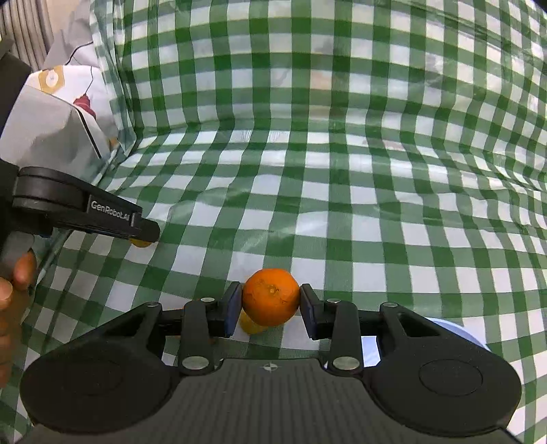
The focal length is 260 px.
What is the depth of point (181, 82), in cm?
35.6
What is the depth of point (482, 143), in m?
0.329
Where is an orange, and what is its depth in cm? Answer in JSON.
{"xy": [270, 292], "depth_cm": 13.1}
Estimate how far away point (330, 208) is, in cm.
28.8
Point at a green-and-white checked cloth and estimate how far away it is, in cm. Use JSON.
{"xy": [361, 147], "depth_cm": 35.0}
